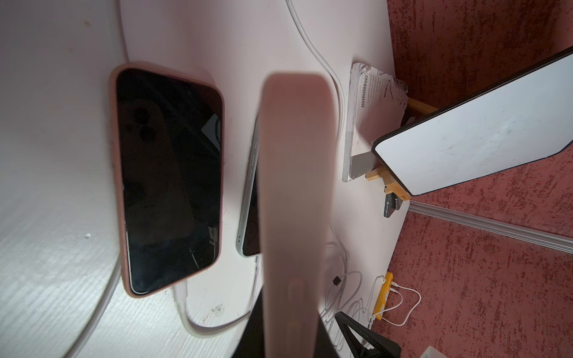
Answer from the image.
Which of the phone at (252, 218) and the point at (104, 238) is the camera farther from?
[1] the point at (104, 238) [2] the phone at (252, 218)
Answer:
[2]
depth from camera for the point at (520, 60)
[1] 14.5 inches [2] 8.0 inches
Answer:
[1]
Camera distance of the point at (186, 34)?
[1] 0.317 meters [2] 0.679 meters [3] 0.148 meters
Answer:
[3]
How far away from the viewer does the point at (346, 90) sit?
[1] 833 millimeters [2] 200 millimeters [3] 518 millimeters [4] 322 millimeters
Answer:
[4]
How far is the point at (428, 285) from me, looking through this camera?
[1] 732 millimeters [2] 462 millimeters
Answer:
[1]
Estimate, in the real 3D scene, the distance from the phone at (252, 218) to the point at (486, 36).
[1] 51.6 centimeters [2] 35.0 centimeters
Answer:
[1]
